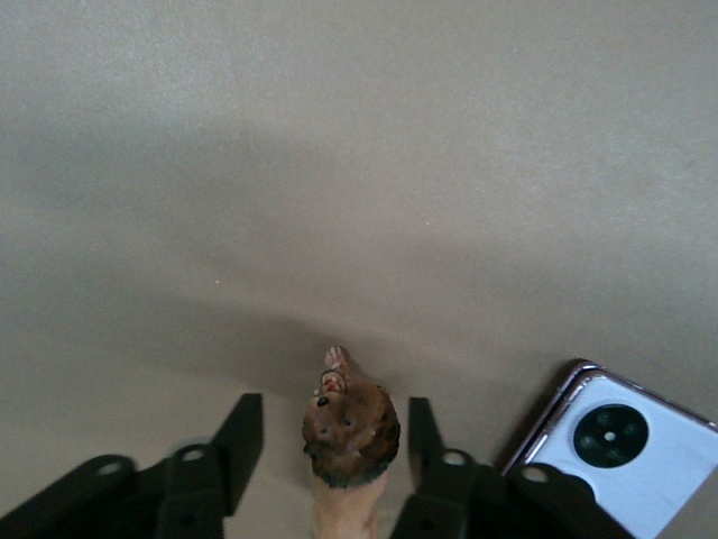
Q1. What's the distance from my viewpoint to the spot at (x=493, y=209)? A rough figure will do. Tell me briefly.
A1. Estimated at 18cm.

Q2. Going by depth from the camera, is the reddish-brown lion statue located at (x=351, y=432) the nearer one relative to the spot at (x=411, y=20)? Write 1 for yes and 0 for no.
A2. 1

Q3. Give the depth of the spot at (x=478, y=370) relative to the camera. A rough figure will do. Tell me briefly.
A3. I'd say 20cm.

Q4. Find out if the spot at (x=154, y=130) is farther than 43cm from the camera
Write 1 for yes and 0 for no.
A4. 0

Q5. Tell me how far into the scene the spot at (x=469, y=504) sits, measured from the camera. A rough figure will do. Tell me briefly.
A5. Its depth is about 10cm.

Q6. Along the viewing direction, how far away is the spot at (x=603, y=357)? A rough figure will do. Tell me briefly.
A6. Looks like 19cm.

